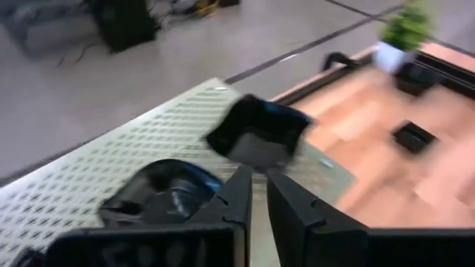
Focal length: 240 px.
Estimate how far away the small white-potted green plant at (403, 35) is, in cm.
52.9
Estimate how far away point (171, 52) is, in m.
2.400
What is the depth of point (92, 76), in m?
2.145
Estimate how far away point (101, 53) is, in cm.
240.0
